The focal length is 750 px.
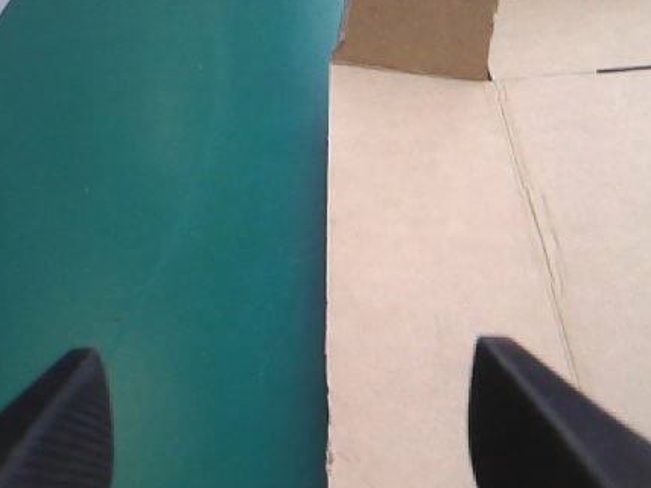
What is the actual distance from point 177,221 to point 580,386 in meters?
0.213

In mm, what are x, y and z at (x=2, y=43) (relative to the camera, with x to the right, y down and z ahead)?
(-249, -155, 562)

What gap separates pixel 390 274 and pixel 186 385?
10.5 cm

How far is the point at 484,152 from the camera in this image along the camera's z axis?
16.32 inches

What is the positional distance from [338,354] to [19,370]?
0.148 metres

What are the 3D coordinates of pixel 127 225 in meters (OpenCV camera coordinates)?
(-0.108, -0.010, 0.403)

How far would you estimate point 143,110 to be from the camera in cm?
47.9

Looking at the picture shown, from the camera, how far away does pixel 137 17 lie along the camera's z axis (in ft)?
1.868

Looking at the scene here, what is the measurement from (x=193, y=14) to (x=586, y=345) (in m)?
0.385

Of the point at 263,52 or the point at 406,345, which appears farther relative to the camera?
the point at 263,52

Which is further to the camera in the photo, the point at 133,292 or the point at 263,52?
the point at 263,52

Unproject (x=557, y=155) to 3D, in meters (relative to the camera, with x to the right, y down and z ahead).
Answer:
(0.123, -0.047, 0.409)

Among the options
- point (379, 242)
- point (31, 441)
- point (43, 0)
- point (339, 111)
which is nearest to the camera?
point (31, 441)

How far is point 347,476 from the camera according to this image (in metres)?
0.279

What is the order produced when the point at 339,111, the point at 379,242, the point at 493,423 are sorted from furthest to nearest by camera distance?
the point at 339,111
the point at 379,242
the point at 493,423

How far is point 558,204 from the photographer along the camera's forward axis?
383 mm

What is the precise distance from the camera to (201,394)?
0.324 meters

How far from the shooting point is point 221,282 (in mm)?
368

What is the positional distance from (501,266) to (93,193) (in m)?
0.228

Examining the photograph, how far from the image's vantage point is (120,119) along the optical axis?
47.5cm

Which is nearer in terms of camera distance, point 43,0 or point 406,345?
point 406,345

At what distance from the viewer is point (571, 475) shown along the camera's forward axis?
8.6 centimetres

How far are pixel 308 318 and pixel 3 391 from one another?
14.0 cm
